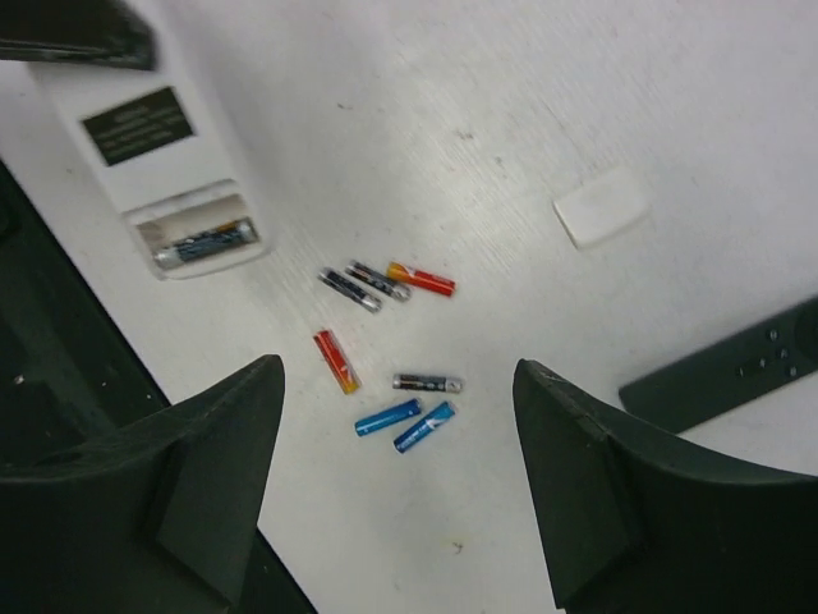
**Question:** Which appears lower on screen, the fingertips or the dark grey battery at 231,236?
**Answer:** The fingertips.

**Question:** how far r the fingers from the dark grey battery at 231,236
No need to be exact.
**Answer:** 9 centimeters.

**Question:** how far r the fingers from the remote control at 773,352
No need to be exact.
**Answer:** 25 centimeters.

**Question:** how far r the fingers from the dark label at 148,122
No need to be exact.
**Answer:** 12 centimeters.

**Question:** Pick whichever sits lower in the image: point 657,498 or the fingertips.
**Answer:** Point 657,498.

